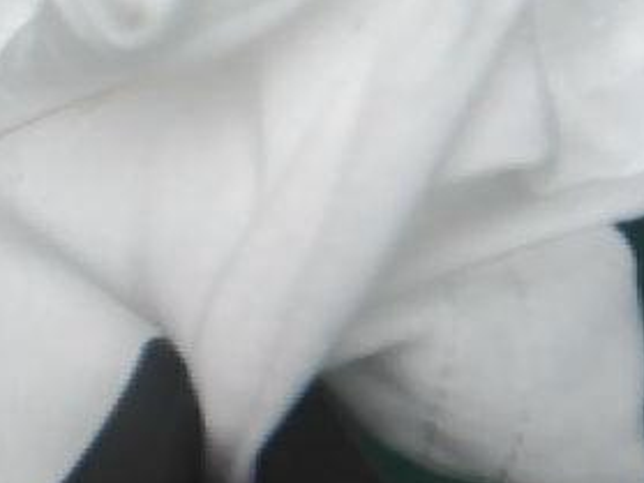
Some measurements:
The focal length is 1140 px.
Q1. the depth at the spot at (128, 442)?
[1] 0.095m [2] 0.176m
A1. 1

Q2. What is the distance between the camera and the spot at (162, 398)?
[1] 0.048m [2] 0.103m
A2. 2

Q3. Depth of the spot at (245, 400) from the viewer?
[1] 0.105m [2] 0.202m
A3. 1

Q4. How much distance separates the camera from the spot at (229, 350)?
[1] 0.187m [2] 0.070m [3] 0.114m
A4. 3

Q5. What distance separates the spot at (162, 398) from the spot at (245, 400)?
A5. 0.008m.

